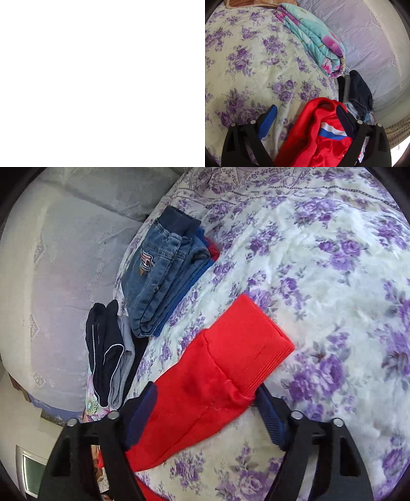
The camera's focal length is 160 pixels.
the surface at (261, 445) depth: 9.3 cm
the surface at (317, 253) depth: 9.6 cm
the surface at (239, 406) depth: 11.1 cm
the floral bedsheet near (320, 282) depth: 9.3 cm
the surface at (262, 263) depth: 15.0 cm
